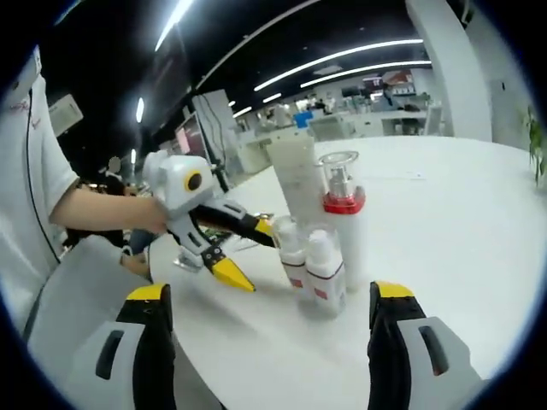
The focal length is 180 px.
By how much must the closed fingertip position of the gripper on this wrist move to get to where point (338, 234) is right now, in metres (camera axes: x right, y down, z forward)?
(0.055, -0.028, 0.038)

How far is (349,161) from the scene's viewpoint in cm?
13.7

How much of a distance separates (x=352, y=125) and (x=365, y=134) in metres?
0.209

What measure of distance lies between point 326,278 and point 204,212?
0.578 ft

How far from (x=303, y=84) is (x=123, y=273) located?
552.7 centimetres

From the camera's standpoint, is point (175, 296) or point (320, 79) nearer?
point (175, 296)

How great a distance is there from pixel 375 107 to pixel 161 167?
4764 millimetres

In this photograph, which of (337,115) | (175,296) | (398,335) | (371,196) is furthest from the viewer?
(337,115)

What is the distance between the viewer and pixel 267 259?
319mm

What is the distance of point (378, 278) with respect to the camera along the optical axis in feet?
0.656

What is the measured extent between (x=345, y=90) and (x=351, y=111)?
658 millimetres

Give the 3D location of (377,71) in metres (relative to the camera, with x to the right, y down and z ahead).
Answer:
(2.868, -3.614, 3.208)

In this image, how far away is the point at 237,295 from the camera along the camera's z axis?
0.260 meters

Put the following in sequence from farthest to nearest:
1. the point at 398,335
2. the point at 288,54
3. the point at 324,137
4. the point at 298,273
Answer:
the point at 288,54, the point at 324,137, the point at 298,273, the point at 398,335

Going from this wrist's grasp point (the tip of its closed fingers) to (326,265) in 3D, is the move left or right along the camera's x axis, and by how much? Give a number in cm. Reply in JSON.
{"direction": "right", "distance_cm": 3.6}

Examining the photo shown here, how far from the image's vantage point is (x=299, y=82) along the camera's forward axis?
13.942 feet

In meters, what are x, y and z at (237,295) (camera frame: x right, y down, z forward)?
(-0.053, 0.143, 0.259)

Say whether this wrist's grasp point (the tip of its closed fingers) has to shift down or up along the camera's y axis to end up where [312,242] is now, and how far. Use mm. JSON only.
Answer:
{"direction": "up", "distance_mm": 26}

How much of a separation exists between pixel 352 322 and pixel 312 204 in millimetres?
147

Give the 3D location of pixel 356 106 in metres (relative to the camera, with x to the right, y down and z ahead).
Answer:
(2.392, -2.759, 4.064)

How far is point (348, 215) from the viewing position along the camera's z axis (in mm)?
151

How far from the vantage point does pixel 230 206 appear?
0.250m

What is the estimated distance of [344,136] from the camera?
1772 mm

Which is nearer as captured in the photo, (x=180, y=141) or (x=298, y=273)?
(x=298, y=273)

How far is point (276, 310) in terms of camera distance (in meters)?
0.215

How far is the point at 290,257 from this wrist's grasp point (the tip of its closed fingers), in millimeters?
43
